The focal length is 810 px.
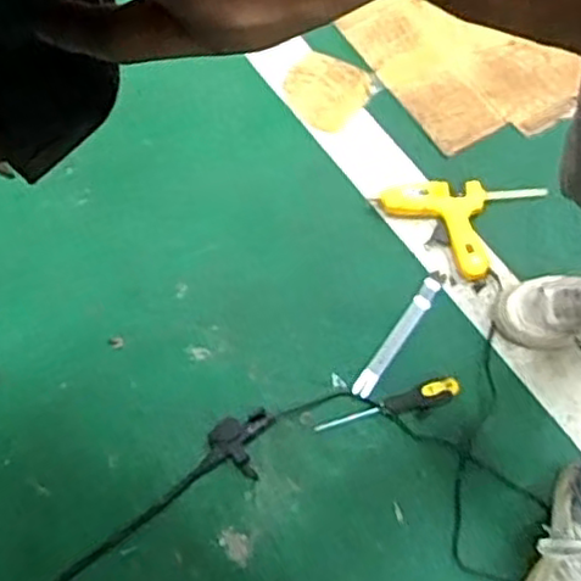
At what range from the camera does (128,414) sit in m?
1.156

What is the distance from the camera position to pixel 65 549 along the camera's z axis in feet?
3.560

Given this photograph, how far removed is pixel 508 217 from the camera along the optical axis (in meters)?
1.304

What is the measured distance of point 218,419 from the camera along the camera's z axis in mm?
1147

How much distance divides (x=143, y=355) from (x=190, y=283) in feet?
0.451

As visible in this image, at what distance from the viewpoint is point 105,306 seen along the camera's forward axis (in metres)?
1.246

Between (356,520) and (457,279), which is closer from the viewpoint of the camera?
(356,520)

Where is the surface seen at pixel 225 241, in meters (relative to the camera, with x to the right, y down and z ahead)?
(-0.103, -0.078, 1.297)

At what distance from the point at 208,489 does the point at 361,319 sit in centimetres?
33.4

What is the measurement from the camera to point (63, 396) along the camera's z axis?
3.860 feet

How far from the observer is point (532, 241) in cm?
129.3

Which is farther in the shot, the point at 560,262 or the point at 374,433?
the point at 560,262

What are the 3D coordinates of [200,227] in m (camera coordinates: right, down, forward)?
(-0.146, -0.103, 1.312)

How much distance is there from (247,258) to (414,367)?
312mm

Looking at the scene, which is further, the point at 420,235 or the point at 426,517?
the point at 420,235

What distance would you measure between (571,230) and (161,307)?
666 millimetres

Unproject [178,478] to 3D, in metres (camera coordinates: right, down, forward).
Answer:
(-0.152, 0.254, 1.116)

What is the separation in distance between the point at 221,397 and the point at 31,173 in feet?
2.823

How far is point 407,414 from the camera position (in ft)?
3.798

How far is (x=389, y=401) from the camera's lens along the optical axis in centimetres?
116.7

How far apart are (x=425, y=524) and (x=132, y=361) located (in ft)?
1.550
